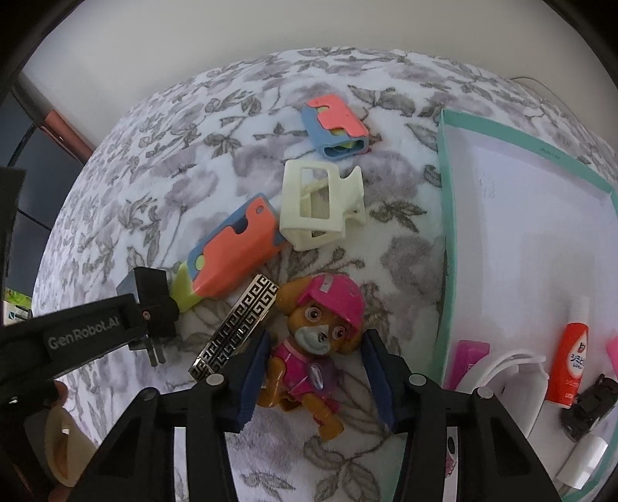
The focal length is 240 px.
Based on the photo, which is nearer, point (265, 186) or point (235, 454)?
point (235, 454)

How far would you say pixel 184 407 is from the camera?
63 millimetres

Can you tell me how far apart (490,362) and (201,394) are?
117 millimetres

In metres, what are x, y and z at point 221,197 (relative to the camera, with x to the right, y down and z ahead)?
(-0.075, -0.061, 0.178)

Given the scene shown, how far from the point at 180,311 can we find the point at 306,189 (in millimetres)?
119

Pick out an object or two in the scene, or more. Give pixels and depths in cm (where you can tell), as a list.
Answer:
- long orange-and-blue case [236, 251]: 13.4 cm
- short orange-and-blue case [336, 126]: 15.4 cm
- orange tube [570, 359]
- small black car [589, 402]

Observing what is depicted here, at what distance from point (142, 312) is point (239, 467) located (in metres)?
0.115

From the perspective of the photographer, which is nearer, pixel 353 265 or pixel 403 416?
pixel 403 416

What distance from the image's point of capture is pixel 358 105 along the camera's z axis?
181 mm

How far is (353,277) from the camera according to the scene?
0.446 ft

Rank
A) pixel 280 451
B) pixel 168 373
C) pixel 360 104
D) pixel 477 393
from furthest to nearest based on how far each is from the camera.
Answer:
pixel 360 104, pixel 168 373, pixel 280 451, pixel 477 393

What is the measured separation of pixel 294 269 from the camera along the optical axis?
145 millimetres

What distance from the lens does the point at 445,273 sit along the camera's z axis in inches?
4.86

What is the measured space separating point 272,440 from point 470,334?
0.129 meters

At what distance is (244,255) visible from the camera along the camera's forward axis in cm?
13.2

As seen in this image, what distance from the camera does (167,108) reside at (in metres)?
0.306

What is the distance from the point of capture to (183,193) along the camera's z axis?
0.631 ft

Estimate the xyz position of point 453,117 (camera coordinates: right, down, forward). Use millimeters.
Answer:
(105, -116, 127)
